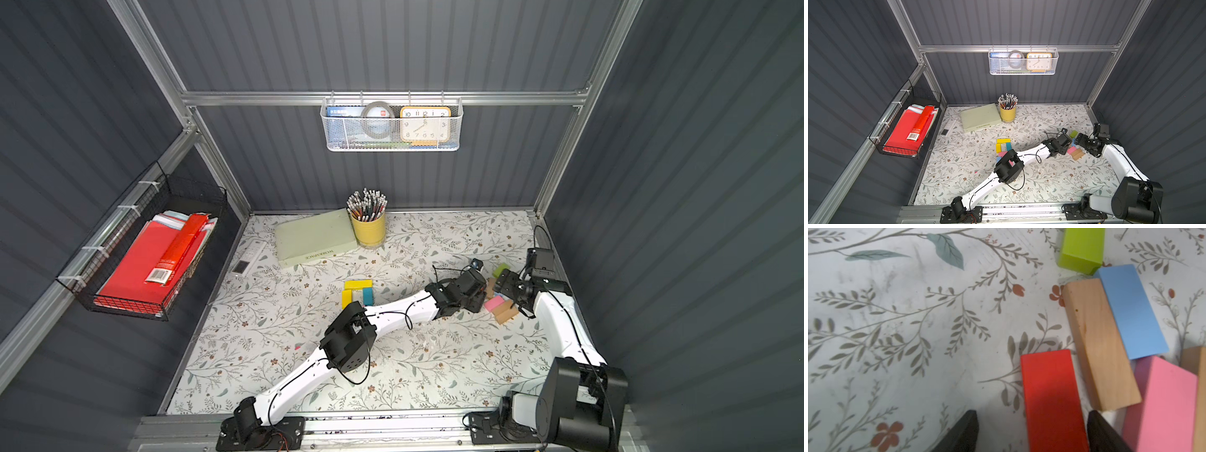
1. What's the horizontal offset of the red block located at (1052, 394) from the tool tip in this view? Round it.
0.01m to the right
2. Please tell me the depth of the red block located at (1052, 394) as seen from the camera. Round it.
0.09m
